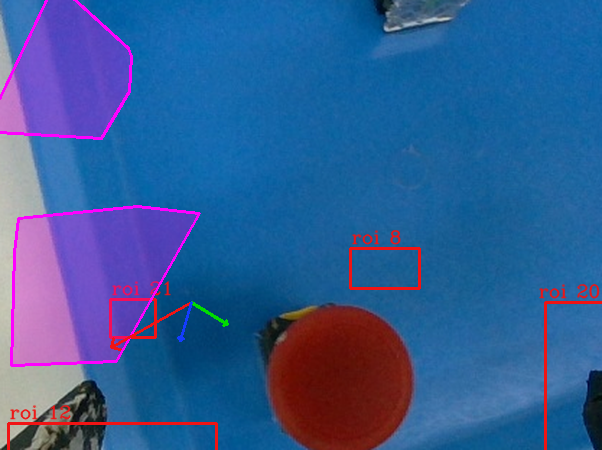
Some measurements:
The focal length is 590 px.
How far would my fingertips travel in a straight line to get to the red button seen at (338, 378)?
The gap is 49 mm.
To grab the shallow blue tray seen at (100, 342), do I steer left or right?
I'm going with left.
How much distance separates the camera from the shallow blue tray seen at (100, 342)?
I'd estimate 187 mm.
